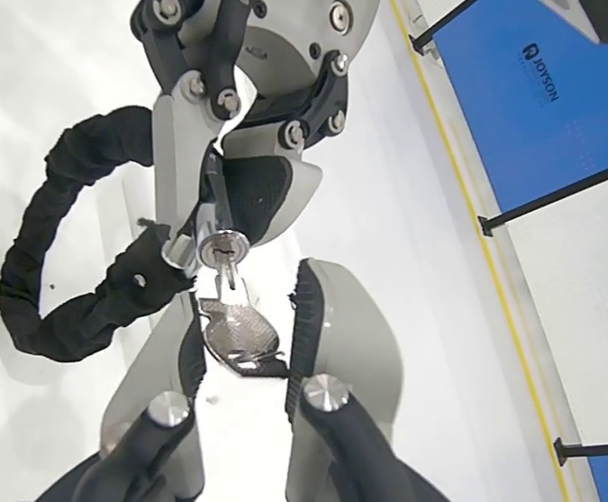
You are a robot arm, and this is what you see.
What's the distance to pixel (605, 80) from the camera position (m)? No need to be exact.
Approx. 2.7 m.
i need the depth for pixel (30, 78)
Answer in m. No need to be exact.
Approx. 0.4 m.
Where in the image can you see the keyhole?
(224, 251)
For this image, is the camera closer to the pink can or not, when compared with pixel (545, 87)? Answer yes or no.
No pink can in view.
